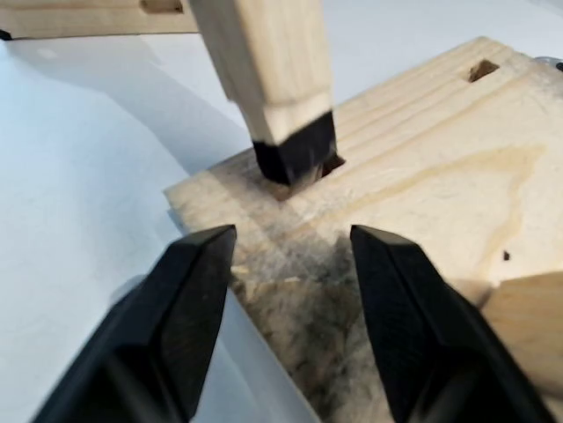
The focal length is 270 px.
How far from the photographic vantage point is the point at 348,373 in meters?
0.083

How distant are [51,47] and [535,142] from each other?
0.342m

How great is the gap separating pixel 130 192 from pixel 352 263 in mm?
118

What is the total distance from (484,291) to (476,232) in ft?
0.081

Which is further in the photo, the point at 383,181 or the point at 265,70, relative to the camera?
the point at 383,181

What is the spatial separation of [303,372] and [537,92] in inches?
8.03

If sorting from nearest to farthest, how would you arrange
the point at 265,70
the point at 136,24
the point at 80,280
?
1. the point at 265,70
2. the point at 80,280
3. the point at 136,24

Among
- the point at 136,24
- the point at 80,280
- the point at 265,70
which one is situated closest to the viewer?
the point at 265,70

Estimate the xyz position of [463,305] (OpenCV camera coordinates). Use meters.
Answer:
(0.038, 0.017, 0.058)

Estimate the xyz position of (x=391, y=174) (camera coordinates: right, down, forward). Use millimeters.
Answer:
(49, -24, 124)

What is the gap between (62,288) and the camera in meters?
0.113

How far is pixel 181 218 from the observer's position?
4.66 inches

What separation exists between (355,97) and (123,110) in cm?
14.7

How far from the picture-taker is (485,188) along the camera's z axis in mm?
121

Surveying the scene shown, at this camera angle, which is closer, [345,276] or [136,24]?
[345,276]

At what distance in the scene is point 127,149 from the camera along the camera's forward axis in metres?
0.156

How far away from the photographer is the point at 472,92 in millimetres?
151

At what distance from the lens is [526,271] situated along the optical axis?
0.105 m

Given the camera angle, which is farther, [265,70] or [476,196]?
[476,196]

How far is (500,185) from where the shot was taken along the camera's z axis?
0.402 feet

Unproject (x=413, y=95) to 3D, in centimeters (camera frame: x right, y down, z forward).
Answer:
(7.4, -7.4, 15.3)

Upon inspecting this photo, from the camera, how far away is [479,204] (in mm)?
118
